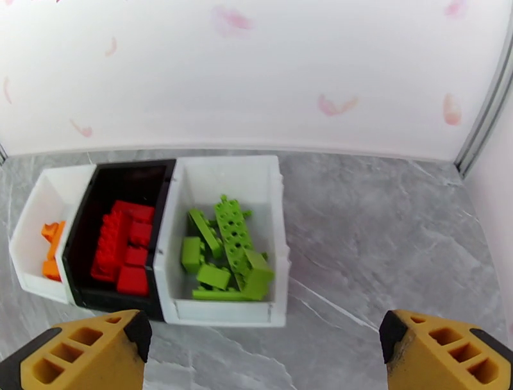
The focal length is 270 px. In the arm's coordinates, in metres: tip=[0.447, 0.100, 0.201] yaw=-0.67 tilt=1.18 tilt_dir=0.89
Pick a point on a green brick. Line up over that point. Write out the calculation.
Green brick: pixel (211, 275)
Where the gripper would land: (263, 364)
Offset right in the image ~ -0.053 m
Offset up in the image ~ 0.089 m
Image right, in the arm's axes = (cos(yaw), sin(yaw)) = (cos(-0.67), sin(-0.67)) = (0.784, -0.621)
Image up, in the arm's axes = (-sin(yaw), cos(yaw)) = (0.621, 0.784)
Move = offset right * image right + offset up * image up = -0.053 * (0.784, -0.621) + 0.089 * (0.621, 0.784) = (0.014, 0.103) m
New position = tip + move = (0.447, 0.100) + (0.014, 0.103) = (0.461, 0.203) m
Length of the move = sqrt(0.014**2 + 0.103**2) = 0.104 m
Lined up already (within 0.02 m)? 0.104 >= 0.02, so no
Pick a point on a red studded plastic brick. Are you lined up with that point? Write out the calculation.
Red studded plastic brick: pixel (132, 282)
Where the gripper would land: (263, 364)
Offset right in the image ~ -0.143 m
Offset up in the image ~ 0.074 m
Image right, in the arm's axes = (cos(yaw), sin(yaw)) = (cos(-0.67), sin(-0.67)) = (0.784, -0.621)
Image up, in the arm's axes = (-sin(yaw), cos(yaw)) = (0.621, 0.784)
Move = offset right * image right + offset up * image up = -0.143 * (0.784, -0.621) + 0.074 * (0.621, 0.784) = (-0.066, 0.147) m
New position = tip + move = (0.447, 0.100) + (-0.066, 0.147) = (0.381, 0.247) m
Length of the move = sqrt((-0.066)**2 + 0.147**2) = 0.161 m
Lined up (within 0.02 m)? 0.161 >= 0.02, so no
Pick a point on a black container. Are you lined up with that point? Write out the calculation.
Black container: pixel (141, 181)
Where the gripper would land: (263, 364)
Offset right in the image ~ -0.157 m
Offset up in the image ~ 0.203 m
Image right, in the arm's axes = (cos(yaw), sin(yaw)) = (cos(-0.67), sin(-0.67)) = (0.784, -0.621)
Image up, in the arm's axes = (-sin(yaw), cos(yaw)) = (0.621, 0.784)
Move = offset right * image right + offset up * image up = -0.157 * (0.784, -0.621) + 0.203 * (0.621, 0.784) = (0.003, 0.257) m
New position = tip + move = (0.447, 0.100) + (0.003, 0.257) = (0.450, 0.357) m
Length of the move = sqrt(0.003**2 + 0.257**2) = 0.257 m
Lined up (within 0.02 m)? 0.257 >= 0.02, so no
